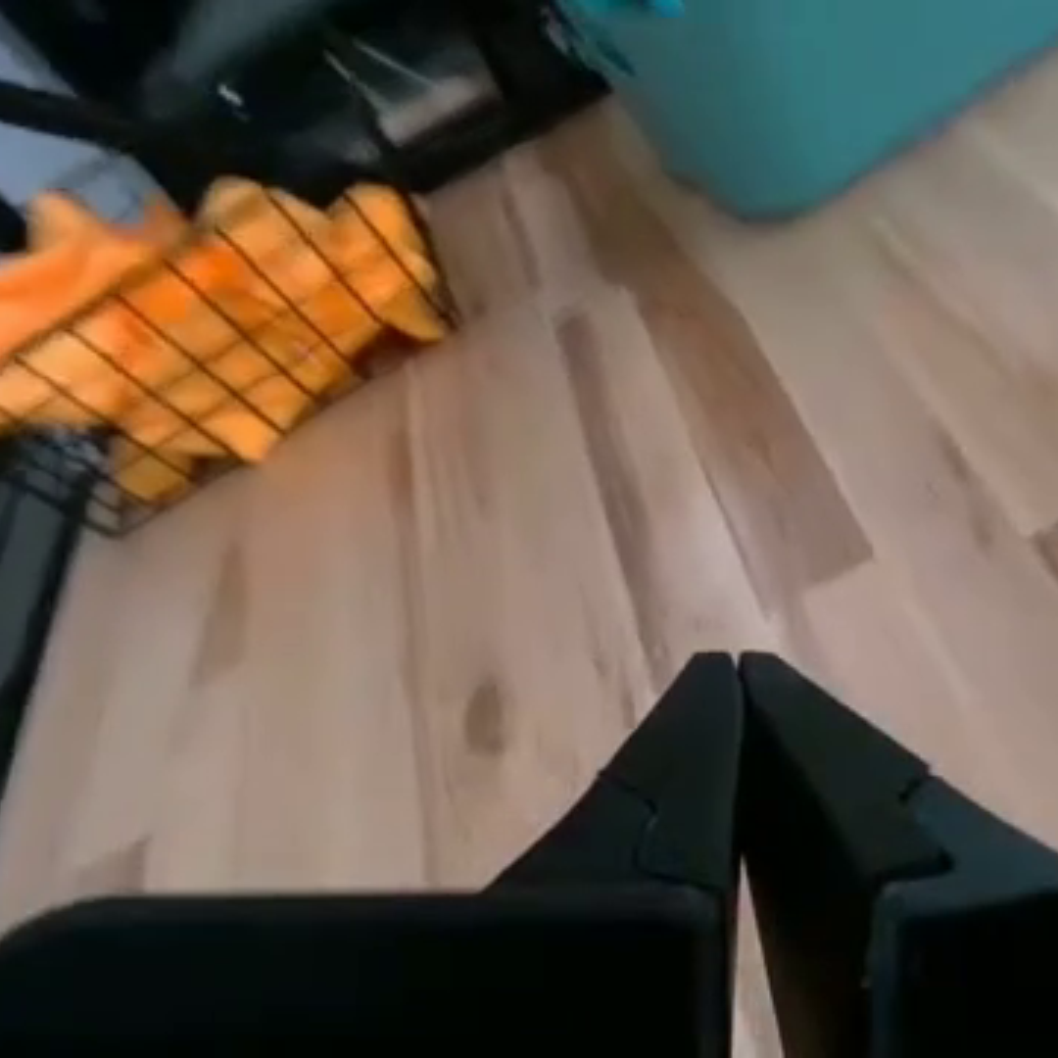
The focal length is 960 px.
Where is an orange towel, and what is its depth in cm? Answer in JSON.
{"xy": [171, 333], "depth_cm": 48.0}
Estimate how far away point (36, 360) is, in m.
0.457
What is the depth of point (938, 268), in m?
0.406
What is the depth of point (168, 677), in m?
0.453
